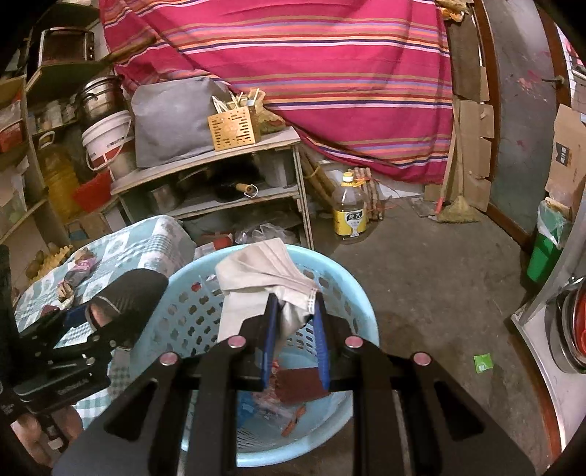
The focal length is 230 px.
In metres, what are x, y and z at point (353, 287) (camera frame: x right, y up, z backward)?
(0.058, -0.046, -0.211)

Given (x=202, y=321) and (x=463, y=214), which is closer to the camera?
(x=202, y=321)

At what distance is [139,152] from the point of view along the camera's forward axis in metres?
0.81

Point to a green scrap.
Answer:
(482, 362)

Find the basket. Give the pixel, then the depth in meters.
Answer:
(366,311), 0.186 meters

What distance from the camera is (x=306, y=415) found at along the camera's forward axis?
28.3 cm

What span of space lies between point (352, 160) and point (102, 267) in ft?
3.75

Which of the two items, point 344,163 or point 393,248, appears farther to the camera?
point 344,163

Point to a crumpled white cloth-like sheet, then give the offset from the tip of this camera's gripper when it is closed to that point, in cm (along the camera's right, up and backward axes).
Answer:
(264, 271), offset (-2.0, 1.7, -1.4)

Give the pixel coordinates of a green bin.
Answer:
(546,256)

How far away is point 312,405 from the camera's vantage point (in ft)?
0.97

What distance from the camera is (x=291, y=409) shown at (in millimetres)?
282

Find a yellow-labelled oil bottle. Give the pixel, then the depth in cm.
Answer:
(350, 208), 99.9 cm

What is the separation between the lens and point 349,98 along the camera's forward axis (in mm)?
887

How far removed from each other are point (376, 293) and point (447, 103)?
1169 millimetres

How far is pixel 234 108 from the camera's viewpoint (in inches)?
24.29

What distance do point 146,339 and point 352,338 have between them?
229mm

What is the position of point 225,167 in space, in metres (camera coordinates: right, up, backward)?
(-0.312, 0.329, -0.956)

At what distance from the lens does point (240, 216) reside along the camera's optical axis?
1084mm

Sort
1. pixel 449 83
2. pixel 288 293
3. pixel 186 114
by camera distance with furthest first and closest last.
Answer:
pixel 449 83, pixel 186 114, pixel 288 293

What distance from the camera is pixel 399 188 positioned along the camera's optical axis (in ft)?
4.23

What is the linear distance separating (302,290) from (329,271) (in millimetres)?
121
